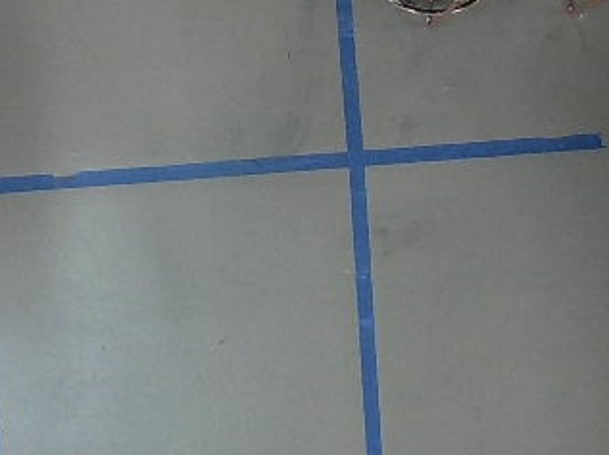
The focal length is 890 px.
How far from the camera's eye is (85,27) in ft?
1.800

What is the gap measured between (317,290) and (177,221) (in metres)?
0.098

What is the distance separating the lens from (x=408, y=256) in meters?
0.558

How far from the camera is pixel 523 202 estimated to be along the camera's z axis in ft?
1.817

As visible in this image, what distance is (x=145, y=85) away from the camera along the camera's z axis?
55.1 centimetres

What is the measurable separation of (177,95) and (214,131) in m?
0.032

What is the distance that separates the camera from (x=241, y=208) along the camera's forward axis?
1.827 ft

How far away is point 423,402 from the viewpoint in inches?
22.26

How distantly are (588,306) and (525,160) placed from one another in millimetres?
101

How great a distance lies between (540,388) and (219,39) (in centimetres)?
29.8

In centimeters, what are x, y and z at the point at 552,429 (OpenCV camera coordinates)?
(15.8, 12.8, 56.6)

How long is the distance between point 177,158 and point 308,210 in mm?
88

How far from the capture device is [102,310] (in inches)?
22.19

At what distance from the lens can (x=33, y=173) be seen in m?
0.557

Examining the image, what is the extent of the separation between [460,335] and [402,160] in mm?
116

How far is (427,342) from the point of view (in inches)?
22.13

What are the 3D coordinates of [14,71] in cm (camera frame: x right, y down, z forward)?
(-18.0, -9.7, 55.2)

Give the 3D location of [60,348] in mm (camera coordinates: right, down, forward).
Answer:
(-155, 77, 566)
